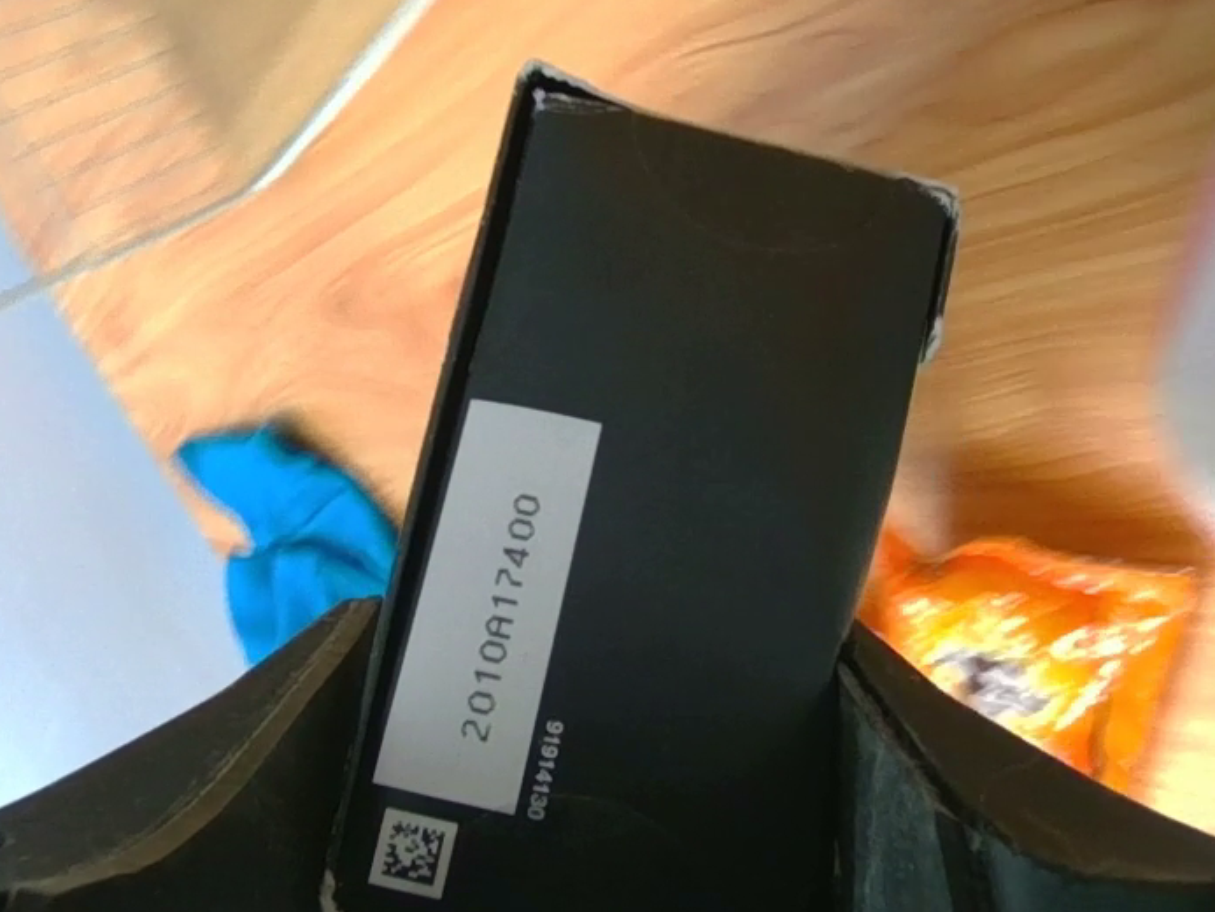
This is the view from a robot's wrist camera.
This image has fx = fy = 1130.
1. For my lab report, what is the width of the white label at 490,602?
A. 6.7 cm
B. 1.4 cm
C. 3.1 cm
B
2. What's your best estimate of how long the white label at 490,602 is?
A. 2.3 cm
B. 1.3 cm
C. 4.0 cm
C
3. Determine whether the blue cloth at 318,527 or the black box is closer to the camera.
A. the blue cloth
B. the black box
B
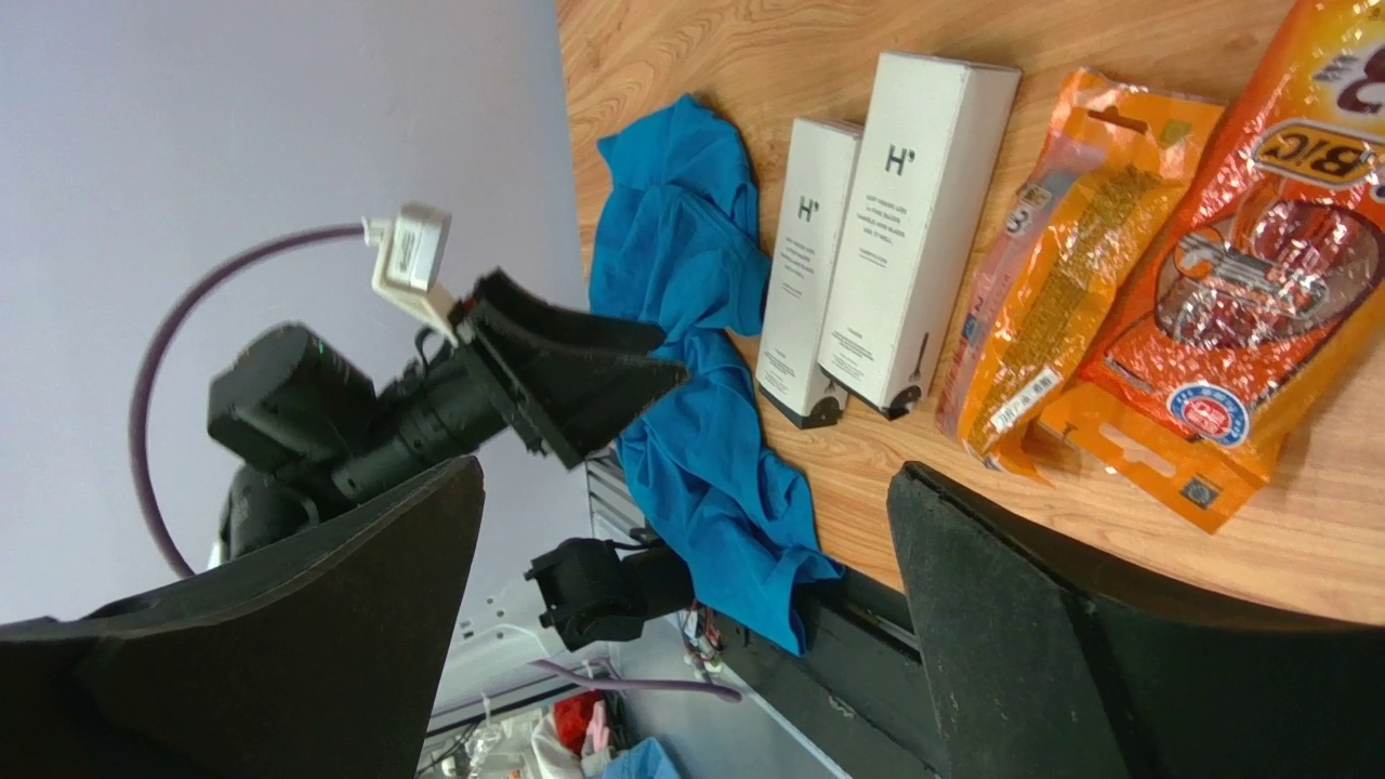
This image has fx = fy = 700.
4. For my lab report, what is the width of the box at 939,98?
A. 6.2 cm
B. 3.1 cm
C. 1.5 cm
A
5. What's your best estimate of how long the box at 939,98 is?
A. 33.3 cm
B. 4.0 cm
C. 8.1 cm
D. 16.5 cm
D
6. Determine whether the white label at 1045,380 or the blue cloth at 680,263 is closer to the camera.
A. the white label
B. the blue cloth
A
